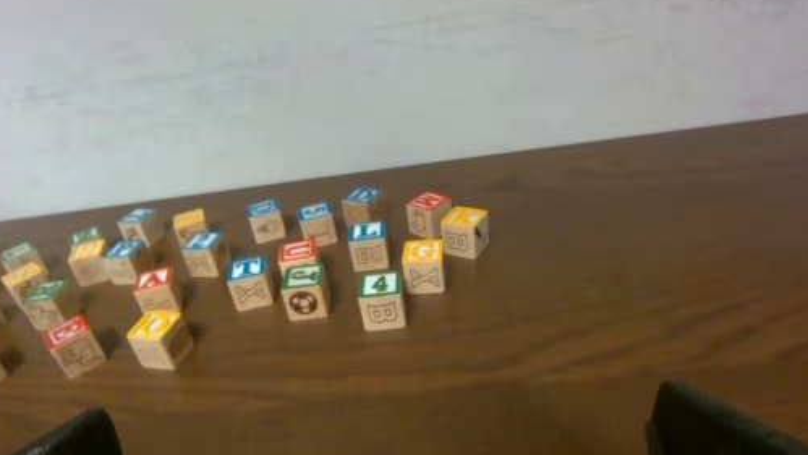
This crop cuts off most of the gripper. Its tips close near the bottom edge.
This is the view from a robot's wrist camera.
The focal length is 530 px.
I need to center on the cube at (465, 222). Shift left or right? right
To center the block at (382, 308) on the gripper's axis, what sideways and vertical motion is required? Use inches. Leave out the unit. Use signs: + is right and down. 0.3, 4.6
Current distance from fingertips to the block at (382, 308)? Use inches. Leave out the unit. 10.8
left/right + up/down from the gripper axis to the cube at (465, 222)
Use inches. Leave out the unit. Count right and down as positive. 3.0, 3.3
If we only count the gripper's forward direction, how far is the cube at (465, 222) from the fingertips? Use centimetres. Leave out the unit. 32.5
